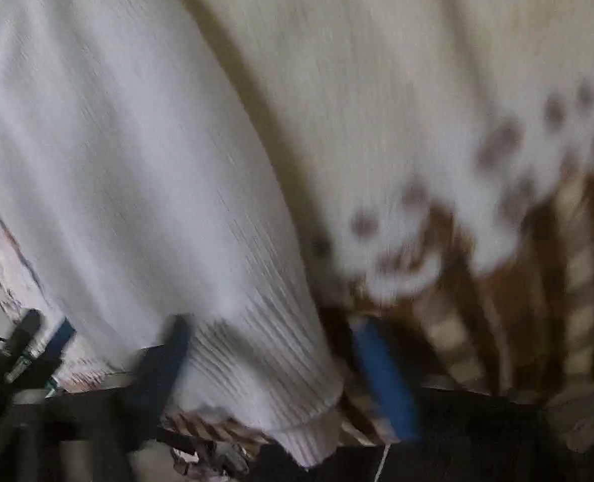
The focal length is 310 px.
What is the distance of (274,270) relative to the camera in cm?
11.3

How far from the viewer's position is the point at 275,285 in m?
0.115

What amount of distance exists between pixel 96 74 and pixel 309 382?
0.163 m

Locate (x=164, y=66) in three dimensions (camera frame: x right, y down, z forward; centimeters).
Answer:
(-4.3, -5.8, 8.3)

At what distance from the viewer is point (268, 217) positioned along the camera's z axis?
0.107 metres

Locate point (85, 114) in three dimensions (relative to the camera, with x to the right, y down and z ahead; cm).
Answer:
(-9.1, -5.5, 10.2)

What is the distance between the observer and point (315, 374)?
13.3 centimetres

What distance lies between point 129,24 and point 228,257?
9.6cm

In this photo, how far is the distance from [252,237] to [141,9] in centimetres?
9.5

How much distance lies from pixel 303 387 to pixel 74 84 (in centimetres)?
17.2

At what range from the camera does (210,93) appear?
89 mm

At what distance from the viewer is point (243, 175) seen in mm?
100

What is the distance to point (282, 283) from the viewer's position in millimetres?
116

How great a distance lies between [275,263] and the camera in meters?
0.112

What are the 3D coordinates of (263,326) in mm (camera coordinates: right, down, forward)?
(-13, 34, 120)

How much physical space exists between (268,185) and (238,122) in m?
0.024

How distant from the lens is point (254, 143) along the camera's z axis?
99 millimetres

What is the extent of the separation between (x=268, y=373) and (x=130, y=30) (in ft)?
0.488
